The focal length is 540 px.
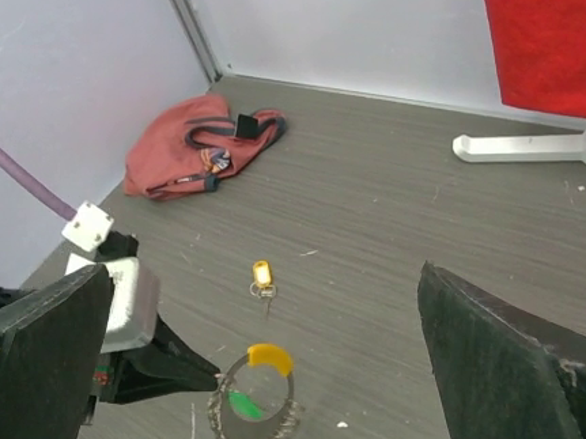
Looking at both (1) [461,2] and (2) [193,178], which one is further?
(2) [193,178]

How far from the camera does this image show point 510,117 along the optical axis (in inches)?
31.32

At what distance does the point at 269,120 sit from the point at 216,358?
0.425m

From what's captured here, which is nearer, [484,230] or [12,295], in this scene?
[12,295]

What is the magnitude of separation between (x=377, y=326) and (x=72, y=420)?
21.25 inches

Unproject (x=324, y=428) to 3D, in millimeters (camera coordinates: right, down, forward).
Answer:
(33, 222, 570)

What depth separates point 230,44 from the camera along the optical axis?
3.466ft

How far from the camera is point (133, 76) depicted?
3.258ft

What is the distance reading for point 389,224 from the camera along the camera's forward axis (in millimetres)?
728

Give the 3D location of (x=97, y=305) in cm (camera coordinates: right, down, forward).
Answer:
(-5.1, 2.2, 13.7)

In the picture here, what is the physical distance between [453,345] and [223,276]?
0.640m

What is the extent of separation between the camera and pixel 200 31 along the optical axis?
1067 millimetres

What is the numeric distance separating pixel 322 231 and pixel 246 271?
0.392 feet

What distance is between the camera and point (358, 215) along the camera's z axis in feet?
2.473

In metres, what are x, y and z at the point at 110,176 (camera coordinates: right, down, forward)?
(-0.350, -0.083, 1.010)

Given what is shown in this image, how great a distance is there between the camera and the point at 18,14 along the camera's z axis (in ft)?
2.611

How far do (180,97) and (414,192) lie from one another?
1.873 ft

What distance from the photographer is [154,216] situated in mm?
873

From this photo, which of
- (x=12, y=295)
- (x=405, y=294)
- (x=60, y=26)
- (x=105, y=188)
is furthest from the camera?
(x=105, y=188)

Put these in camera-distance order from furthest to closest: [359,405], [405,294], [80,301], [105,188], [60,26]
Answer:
[105,188] → [60,26] → [405,294] → [359,405] → [80,301]

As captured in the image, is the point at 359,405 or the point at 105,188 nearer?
the point at 359,405

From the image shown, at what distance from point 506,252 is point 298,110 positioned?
0.454 meters

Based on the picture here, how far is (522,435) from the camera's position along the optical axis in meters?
0.091
